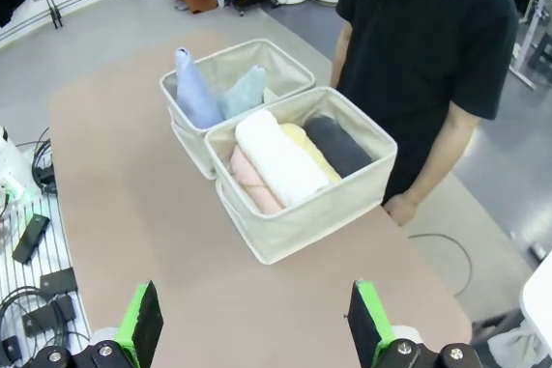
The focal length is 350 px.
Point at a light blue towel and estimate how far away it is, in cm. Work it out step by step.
Pixel: (196, 102)
Opposite edges: (177, 97), (205, 82)
Apparent span = sqrt((205 - 177)^2 + (97 - 82)^2) = 32 px
Actual span ≈ 6.7 cm
Depth = focal length * actual span / apparent span = 350 * 6.7 / 32 = 73.3 cm
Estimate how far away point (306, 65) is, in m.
2.35
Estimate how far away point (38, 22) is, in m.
3.35
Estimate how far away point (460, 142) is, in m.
0.63
